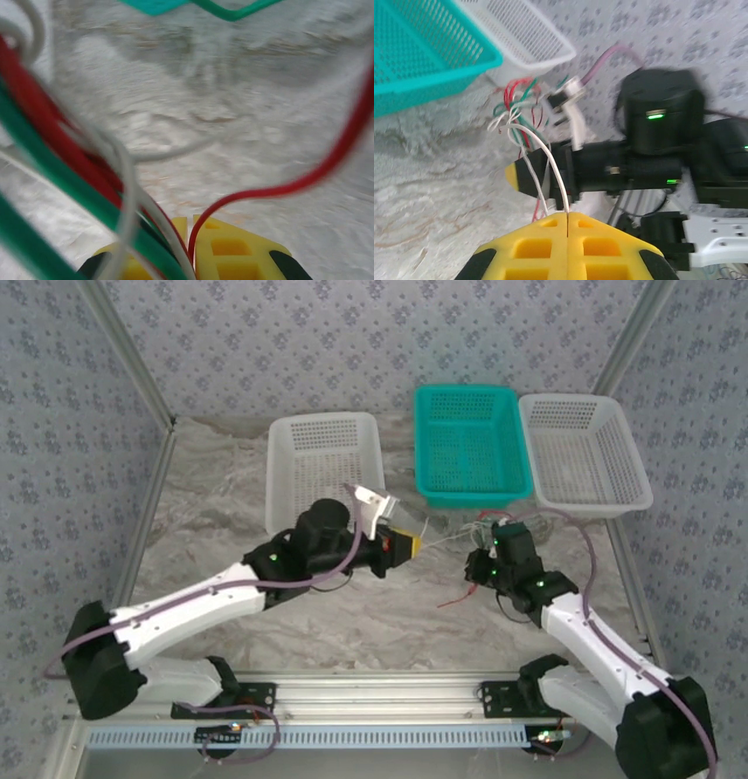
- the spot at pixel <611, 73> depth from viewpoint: 24 inches.
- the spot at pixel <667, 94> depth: 7 inches.
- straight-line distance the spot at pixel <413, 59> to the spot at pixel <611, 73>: 18 inches.
